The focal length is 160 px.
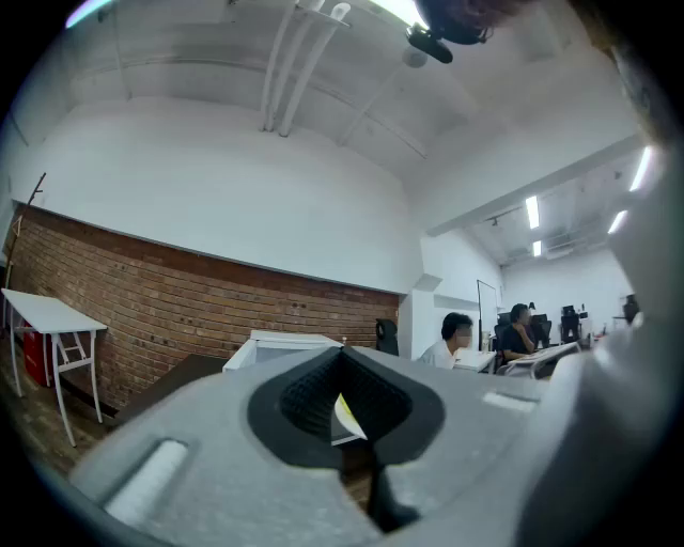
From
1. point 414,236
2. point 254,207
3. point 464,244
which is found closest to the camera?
point 254,207

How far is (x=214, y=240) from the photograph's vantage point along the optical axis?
2.908ft

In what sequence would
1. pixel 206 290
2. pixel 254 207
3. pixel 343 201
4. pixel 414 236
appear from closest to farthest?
pixel 206 290, pixel 254 207, pixel 343 201, pixel 414 236

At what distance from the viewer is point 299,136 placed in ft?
4.593

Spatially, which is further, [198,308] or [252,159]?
[252,159]

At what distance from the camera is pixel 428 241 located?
1.678 m

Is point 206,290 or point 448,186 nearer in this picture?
point 206,290

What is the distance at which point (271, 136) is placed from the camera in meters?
1.238

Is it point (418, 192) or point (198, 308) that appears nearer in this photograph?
point (198, 308)

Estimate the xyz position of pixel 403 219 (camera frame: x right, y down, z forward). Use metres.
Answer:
(0.774, -0.655, 1.889)

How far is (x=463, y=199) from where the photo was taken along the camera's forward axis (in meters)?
1.324

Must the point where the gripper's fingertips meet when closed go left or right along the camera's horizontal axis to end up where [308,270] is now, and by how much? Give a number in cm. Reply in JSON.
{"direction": "left", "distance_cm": 25.0}

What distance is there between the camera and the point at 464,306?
7.962 feet

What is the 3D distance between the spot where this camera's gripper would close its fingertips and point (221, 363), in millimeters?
1153

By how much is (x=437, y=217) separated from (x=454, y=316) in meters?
1.096

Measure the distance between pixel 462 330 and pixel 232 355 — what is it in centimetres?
161.2

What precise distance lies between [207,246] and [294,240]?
1.956 ft

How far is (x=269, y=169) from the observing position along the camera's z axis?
1172mm

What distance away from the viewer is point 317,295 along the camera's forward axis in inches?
51.38

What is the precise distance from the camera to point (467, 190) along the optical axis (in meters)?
1.282

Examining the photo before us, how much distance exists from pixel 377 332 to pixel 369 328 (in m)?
0.183

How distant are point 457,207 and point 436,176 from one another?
22.22 inches

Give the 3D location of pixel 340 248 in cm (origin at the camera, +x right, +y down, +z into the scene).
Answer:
(-0.8, -19.8, 134.3)

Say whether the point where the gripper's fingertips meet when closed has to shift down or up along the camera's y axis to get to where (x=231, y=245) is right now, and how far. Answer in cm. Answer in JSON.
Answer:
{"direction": "up", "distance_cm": 23.0}

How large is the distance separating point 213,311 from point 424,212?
2254 millimetres

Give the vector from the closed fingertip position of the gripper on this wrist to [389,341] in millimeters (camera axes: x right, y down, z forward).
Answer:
(387, 518, 1125)

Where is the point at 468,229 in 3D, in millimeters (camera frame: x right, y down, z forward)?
(2899, -976, 3060)
